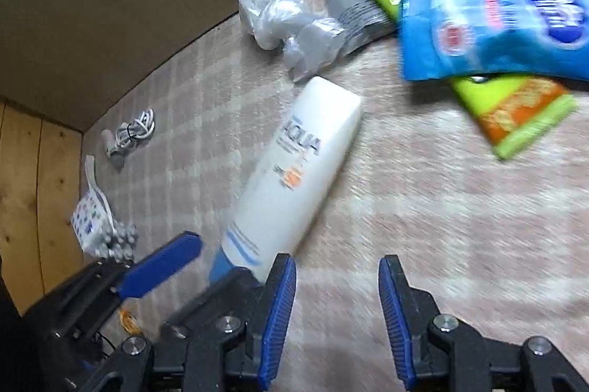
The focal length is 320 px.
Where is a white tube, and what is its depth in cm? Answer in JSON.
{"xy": [293, 176], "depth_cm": 15.7}
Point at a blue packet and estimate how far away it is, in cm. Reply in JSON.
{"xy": [470, 19], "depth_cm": 11.6}
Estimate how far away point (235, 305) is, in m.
0.14
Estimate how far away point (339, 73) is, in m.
0.17
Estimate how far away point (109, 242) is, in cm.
27.7
